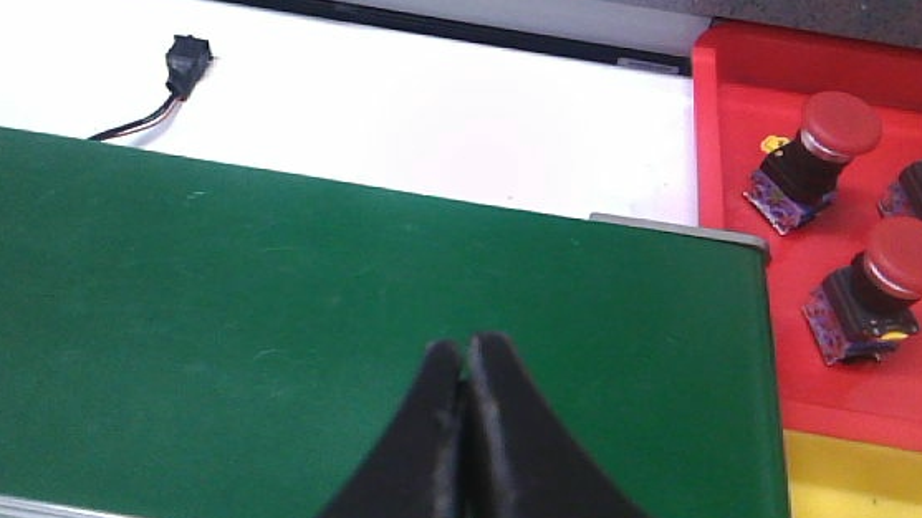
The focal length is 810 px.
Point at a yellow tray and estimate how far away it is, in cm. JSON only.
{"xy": [859, 495], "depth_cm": 35.7}
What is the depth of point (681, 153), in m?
0.47
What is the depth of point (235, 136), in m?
0.46
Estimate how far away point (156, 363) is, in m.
0.30
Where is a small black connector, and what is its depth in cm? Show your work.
Location: (191, 53)
Edges: (172, 94), (197, 38)
Span in pixels = sqrt((197 - 172)^2 + (94 - 38)^2) = 61 px
Actual span: about 3.7 cm
Depth = focal length * actual span / span in pixels = 810 * 3.7 / 61 = 49.1 cm
